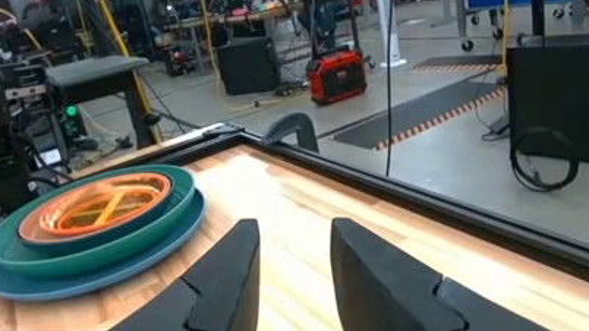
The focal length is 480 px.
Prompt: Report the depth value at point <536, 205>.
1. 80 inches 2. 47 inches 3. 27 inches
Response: 1.

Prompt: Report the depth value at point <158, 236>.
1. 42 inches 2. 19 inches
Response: 2.

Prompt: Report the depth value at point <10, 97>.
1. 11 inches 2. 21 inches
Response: 2.

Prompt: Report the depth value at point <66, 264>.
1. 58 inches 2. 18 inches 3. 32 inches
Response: 2.

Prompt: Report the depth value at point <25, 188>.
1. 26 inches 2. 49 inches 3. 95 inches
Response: 1.

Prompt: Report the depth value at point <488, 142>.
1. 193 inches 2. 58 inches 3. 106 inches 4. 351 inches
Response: 3.

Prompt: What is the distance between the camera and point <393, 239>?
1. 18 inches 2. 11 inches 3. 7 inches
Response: 1.

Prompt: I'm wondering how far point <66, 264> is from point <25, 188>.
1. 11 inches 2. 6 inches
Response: 1.

